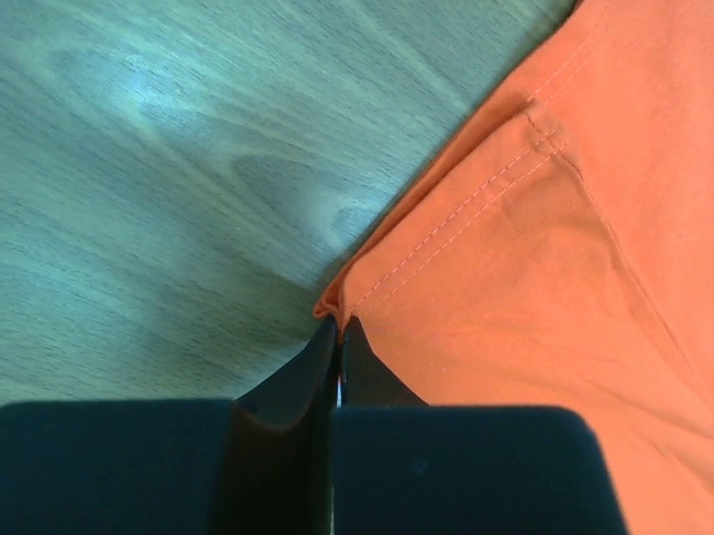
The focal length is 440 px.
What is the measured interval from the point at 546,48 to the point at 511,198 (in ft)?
0.17

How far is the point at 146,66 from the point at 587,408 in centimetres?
21.7

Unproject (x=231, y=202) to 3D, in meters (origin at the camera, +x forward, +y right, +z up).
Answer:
(0.134, -0.039, 0.022)

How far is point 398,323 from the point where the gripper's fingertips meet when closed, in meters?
0.02

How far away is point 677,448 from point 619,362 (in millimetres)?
73

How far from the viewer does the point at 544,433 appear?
0.03m

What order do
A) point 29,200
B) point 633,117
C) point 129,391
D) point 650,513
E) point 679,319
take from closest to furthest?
1. point 29,200
2. point 129,391
3. point 633,117
4. point 679,319
5. point 650,513

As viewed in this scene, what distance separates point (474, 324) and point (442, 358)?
0.059 feet

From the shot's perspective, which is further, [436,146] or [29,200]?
[436,146]

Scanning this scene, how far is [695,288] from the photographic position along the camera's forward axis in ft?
0.66

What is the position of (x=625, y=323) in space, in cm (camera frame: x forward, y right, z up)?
(19.2, 11.8, -2.3)

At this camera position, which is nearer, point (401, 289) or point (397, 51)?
point (397, 51)

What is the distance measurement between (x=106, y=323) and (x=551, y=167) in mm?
161

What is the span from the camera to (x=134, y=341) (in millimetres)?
136

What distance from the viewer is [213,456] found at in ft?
0.11

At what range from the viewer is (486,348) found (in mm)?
174

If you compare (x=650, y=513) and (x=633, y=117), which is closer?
(x=633, y=117)

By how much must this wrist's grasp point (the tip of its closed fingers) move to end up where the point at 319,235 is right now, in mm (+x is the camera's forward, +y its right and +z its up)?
(-5, -7, 31)

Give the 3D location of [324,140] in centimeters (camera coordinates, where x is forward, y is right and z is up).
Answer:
(13.7, -1.1, 4.1)

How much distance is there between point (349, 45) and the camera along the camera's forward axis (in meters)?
0.13

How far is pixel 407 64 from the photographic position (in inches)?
5.45

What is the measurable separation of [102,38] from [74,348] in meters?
0.09

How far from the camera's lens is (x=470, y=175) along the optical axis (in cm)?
15.4

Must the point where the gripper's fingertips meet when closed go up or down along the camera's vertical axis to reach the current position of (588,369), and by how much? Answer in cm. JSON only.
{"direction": "down", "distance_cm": 2.4}

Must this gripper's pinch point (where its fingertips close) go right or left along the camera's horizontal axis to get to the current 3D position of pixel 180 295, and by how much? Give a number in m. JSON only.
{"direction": "left", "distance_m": 0.050}

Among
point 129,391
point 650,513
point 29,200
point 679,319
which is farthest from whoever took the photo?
point 650,513

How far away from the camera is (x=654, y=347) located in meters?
0.20
